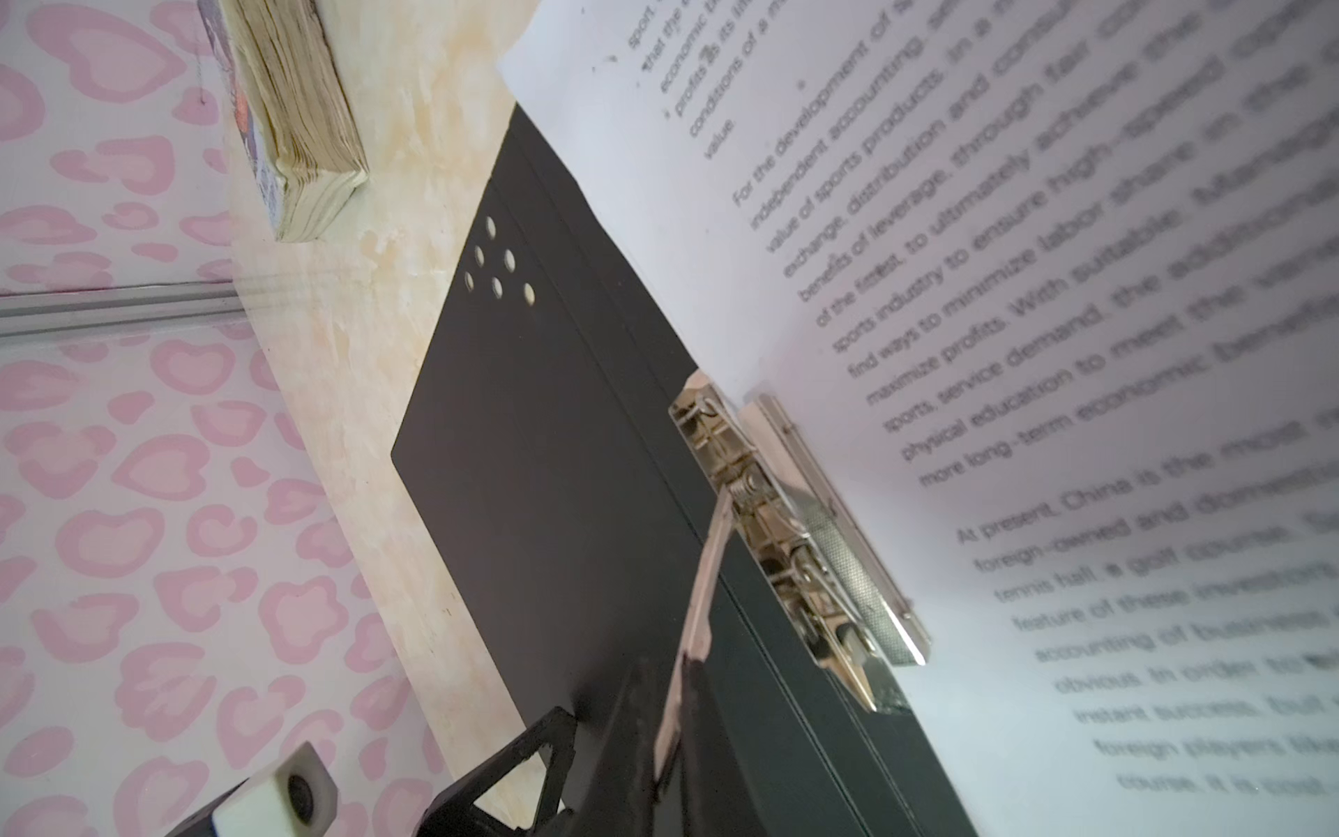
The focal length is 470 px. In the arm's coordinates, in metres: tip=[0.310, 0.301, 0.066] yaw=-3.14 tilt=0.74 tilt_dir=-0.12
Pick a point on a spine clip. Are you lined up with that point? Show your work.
Spine clip: pixel (796, 535)
Spot straight below the gripper: (771, 573)
Offset right in the image ≈ 0.005 m
Offset up in the image ≈ 0.013 m
Image right, in the arm's axes = (cos(yaw), sin(yaw)) = (cos(-3.14), sin(-3.14)) = (-1.000, -0.002)
Image up, in the arm's axes = (-sin(yaw), cos(yaw)) = (0.002, -1.000)
Move = offset right × image right + offset up × image up = 0.005 × (-1.000, -0.002) + 0.013 × (0.002, -1.000) = (-0.005, -0.013) m
Target = tip + move = (0.310, 0.301) + (-0.005, -0.013) = (0.305, 0.288) m
Length of the move = √((-0.005)² + (-0.013)²) = 0.014 m
Lined up (within 0.02 m)? 0.014 < 0.02, so yes
